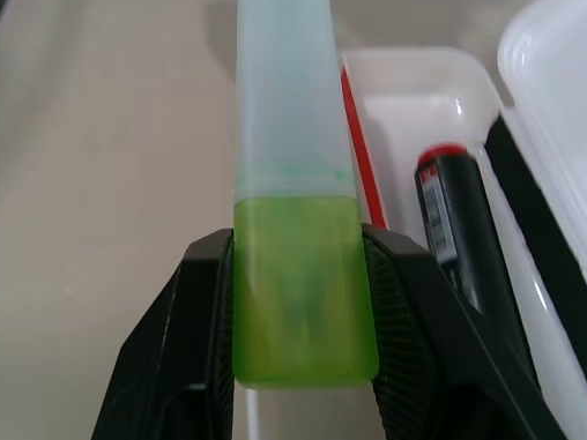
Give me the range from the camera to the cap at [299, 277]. 8.5 centimeters
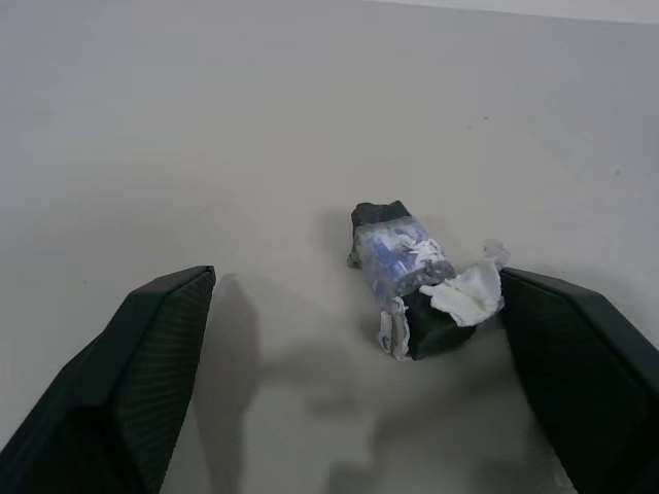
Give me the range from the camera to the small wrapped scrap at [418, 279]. 8.8 centimeters
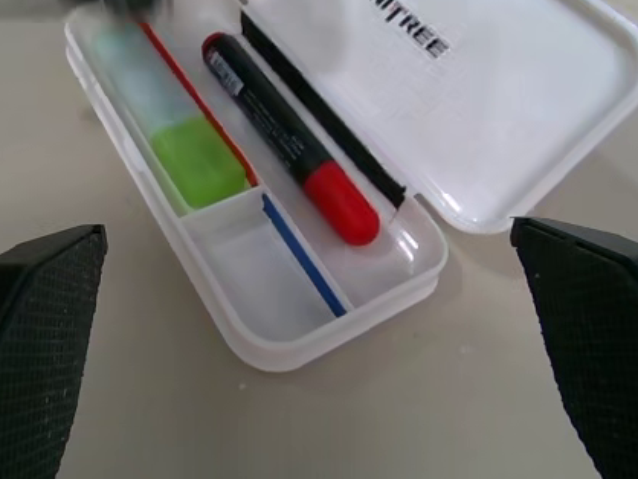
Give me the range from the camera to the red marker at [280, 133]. 25.2 centimeters
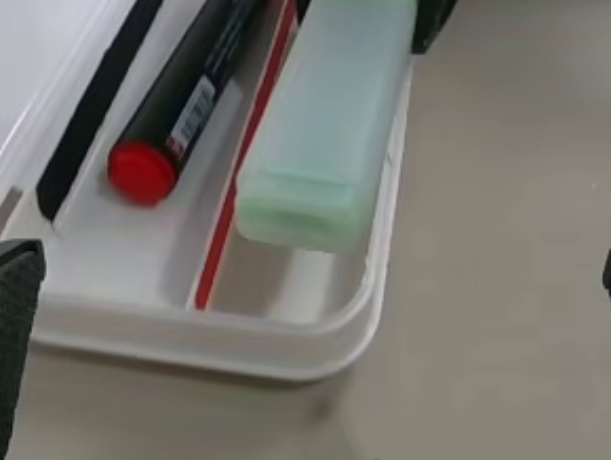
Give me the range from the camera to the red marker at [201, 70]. 24.0 centimeters
